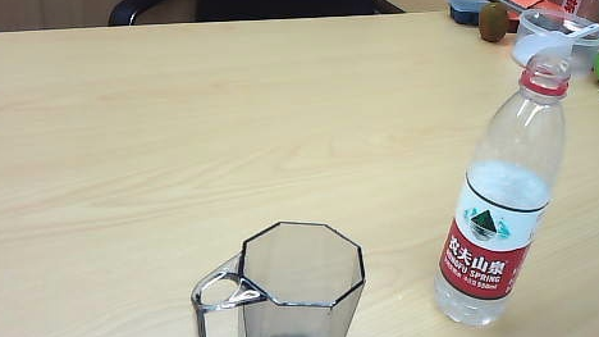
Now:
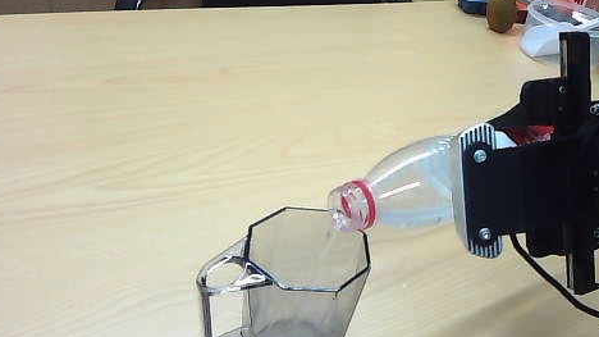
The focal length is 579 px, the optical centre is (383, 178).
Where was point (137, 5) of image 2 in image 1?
[130, 21]
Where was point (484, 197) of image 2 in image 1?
moved
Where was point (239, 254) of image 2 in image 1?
[234, 270]
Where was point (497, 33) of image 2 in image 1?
[489, 43]
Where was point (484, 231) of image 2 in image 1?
moved
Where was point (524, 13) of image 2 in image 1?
[515, 22]
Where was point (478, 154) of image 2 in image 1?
moved
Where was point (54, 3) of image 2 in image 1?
[47, 19]
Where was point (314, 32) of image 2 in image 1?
[307, 45]
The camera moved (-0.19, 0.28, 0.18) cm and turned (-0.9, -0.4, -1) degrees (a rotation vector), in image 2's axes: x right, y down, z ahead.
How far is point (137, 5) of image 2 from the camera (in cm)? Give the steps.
In image 1: (130, 21)
Lens distortion: small
Without the rotation = (130, 21) rotated by (0.9, 0.4, 1) degrees = (137, 7)
Parallax in y = 7 − 5 = 2 px, too small to triangulate
Depth by eye ≈ 124.9 cm
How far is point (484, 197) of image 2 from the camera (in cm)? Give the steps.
In image 1: it moved, so can't triangulate
Depth by eye ≈ 33.4 cm
